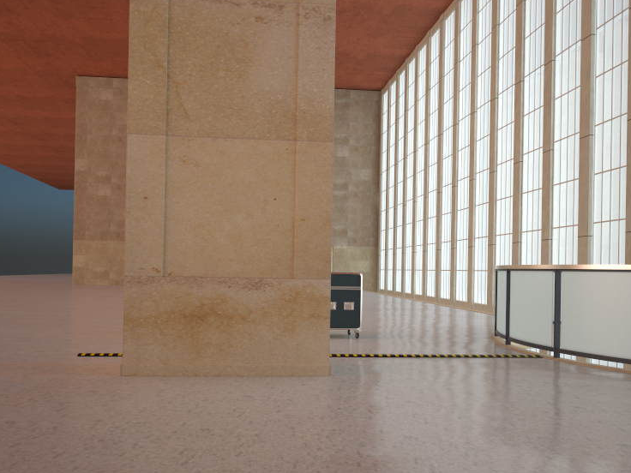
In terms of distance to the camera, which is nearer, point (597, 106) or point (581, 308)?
point (581, 308)

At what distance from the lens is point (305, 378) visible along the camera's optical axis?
36.2ft

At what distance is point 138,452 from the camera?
6.46m

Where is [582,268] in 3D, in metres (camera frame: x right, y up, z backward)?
(4.73, -0.57, -13.27)

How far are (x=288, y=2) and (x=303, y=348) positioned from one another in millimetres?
5181

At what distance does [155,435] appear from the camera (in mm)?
7128

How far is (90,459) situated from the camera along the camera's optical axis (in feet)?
20.4

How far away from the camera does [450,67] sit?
1766 inches

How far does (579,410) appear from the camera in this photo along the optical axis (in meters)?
8.69

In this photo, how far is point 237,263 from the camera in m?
11.3

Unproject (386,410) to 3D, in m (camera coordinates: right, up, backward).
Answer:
(0.81, -1.99, -8.59)

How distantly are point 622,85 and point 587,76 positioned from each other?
7.74ft

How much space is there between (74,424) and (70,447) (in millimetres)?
1015

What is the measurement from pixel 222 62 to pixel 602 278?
7.27 metres

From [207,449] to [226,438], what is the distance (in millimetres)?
459

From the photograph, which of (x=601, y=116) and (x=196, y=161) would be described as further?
(x=601, y=116)

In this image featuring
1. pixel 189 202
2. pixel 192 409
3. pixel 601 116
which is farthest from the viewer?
pixel 601 116

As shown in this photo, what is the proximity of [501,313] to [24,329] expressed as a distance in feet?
37.7

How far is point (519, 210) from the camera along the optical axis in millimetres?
32615

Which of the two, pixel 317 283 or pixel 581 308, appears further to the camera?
pixel 581 308

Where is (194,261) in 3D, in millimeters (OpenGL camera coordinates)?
(-1784, -376, -11228)

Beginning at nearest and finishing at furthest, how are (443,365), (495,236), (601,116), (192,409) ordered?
(192,409), (443,365), (601,116), (495,236)

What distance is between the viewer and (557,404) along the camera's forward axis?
9.07 meters
